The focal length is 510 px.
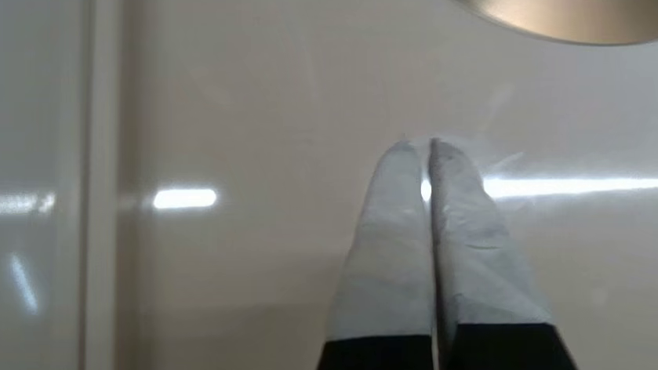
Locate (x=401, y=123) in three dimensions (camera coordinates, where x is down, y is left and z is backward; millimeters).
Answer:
(-37, -44, -307)

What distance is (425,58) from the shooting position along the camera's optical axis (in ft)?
1.025

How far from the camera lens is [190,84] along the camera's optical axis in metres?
0.317

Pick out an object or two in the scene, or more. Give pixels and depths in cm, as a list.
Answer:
- collar (585,19): 31.0 cm

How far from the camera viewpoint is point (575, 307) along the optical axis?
0.288 metres

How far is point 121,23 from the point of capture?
0.317 meters

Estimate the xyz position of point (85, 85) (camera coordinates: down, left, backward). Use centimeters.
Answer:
(-5.8, 14.2, -31.4)

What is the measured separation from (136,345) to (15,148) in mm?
139

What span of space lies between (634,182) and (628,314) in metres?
0.080

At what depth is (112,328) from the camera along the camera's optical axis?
0.969ft

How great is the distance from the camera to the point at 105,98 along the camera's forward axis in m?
0.305

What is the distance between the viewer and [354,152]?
307 mm

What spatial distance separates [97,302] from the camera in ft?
0.955

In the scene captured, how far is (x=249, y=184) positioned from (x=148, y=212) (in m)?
0.060

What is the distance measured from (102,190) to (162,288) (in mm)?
65
